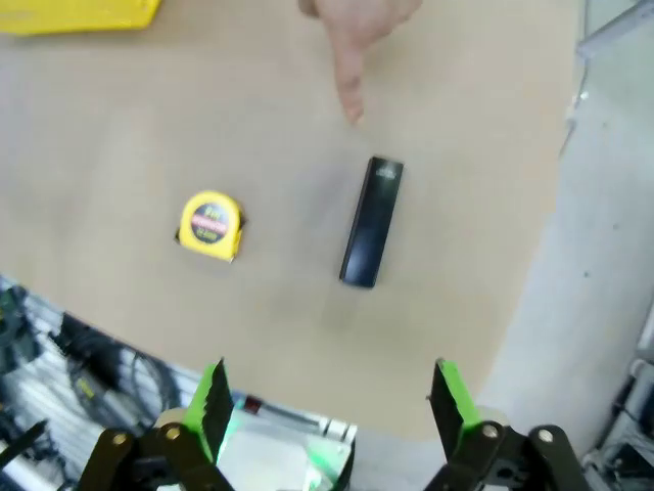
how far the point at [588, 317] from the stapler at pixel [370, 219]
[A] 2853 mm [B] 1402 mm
[B] 1402 mm

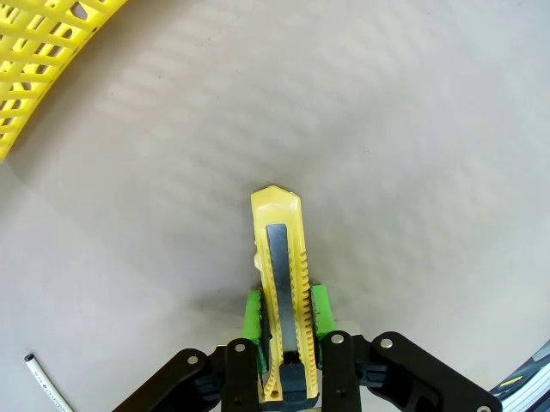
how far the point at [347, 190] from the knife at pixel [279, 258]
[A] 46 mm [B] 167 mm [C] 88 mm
[A] 46 mm

